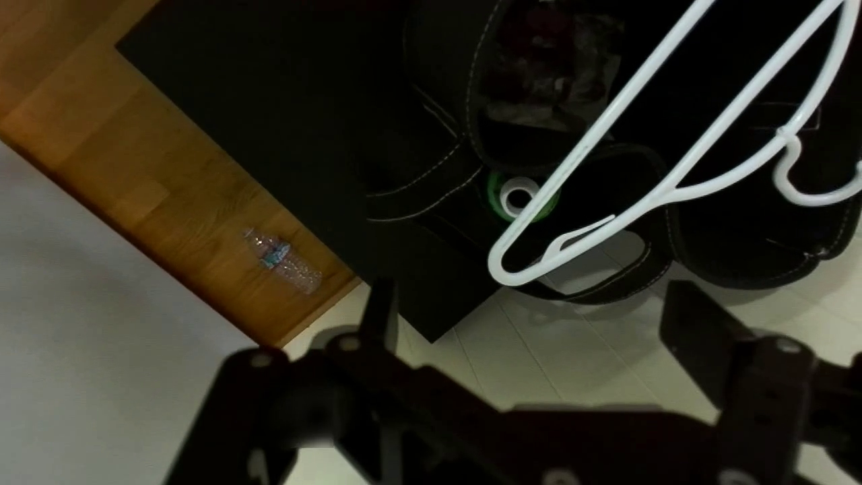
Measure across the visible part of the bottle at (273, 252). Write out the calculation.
Actual size: about 20.5 cm
Endpoints: (245, 233), (320, 284)
Size in pixels = sqrt((320 - 245)^2 + (284 - 233)^2) = 91 px
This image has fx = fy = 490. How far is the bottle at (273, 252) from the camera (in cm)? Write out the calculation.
Depth = focal length * actual size / size in pixels = 490 * 20.5 / 91 = 110.4 cm
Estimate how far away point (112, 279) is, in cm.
89.2
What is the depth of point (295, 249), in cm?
113.3
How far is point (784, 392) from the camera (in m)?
0.09
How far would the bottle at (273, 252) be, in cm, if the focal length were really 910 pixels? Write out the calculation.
Depth = focal length * actual size / size in pixels = 910 * 20.5 / 91 = 205.0 cm
